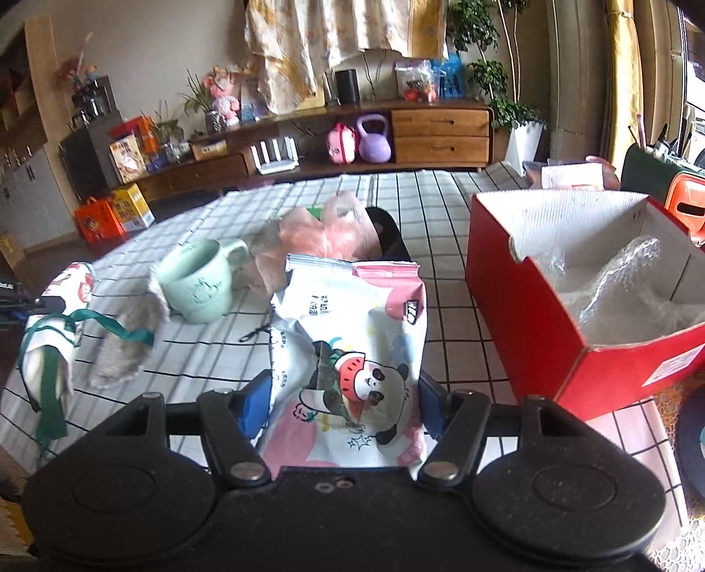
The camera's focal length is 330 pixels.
For point (153, 198) and point (249, 320), whose distance to the camera is larger? Use a full sentence.
=> Measured from the camera, the farther of point (153, 198) and point (249, 320) is point (153, 198).
Camera distance of point (124, 152)? Report lengths in m. Use a full sentence.
=> Point (124, 152) has a depth from the camera of 1.67 meters.
What is the true 3D distance from point (124, 152) to point (249, 320)? Report lengths in m. Use a full sentence.
=> The estimated distance from point (249, 320) to point (124, 152) is 2.17 meters.
